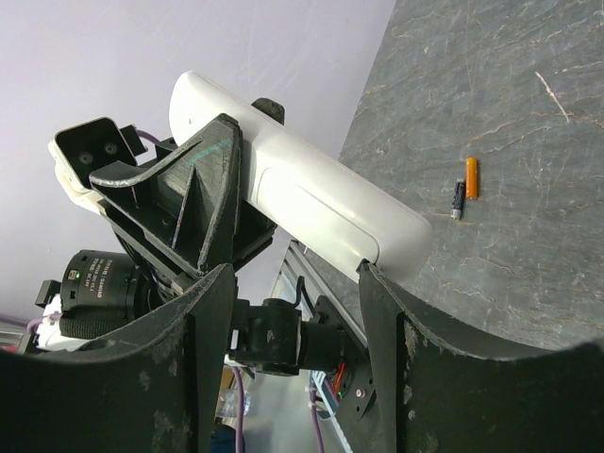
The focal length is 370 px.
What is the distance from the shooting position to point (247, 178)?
0.169 meters

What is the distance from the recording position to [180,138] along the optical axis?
18.5 centimetres

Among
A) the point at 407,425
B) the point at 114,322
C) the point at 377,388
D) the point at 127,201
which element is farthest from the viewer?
the point at 114,322

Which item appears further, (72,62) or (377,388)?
(72,62)

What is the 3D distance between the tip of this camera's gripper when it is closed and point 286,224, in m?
0.027

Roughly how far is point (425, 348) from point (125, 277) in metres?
0.249

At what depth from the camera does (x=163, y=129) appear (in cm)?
63.6

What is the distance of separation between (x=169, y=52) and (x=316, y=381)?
57.5 cm

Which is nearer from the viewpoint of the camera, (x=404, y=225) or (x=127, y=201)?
(x=404, y=225)

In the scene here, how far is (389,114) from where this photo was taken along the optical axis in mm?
550

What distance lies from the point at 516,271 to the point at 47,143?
2.250 ft

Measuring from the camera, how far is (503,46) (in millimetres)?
378

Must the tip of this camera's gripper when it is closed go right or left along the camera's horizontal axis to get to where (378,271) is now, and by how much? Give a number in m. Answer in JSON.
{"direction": "right", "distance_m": 0.031}

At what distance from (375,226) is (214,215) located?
7.4 cm

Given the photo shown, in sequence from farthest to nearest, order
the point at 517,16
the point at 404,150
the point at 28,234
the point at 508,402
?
the point at 28,234 → the point at 404,150 → the point at 517,16 → the point at 508,402

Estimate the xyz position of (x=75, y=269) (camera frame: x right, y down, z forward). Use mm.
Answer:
(-165, 31, 267)

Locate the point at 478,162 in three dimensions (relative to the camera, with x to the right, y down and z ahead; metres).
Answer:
(0.180, -0.065, 0.372)

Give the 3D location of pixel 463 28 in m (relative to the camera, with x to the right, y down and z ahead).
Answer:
(0.198, -0.240, 0.442)

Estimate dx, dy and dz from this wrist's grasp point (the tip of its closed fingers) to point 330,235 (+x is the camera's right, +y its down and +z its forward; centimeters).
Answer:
(1.5, -1.5, 0.4)

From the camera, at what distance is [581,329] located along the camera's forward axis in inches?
9.97

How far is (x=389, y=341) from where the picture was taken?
100 mm

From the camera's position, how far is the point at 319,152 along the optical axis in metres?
0.160

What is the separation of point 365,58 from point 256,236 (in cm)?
58.7

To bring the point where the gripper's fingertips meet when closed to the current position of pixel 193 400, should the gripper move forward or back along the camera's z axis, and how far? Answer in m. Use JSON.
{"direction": "back", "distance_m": 0.058}

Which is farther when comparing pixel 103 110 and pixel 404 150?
pixel 103 110

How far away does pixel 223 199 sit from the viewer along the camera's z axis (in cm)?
16.6

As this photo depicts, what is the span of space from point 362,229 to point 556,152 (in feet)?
0.818
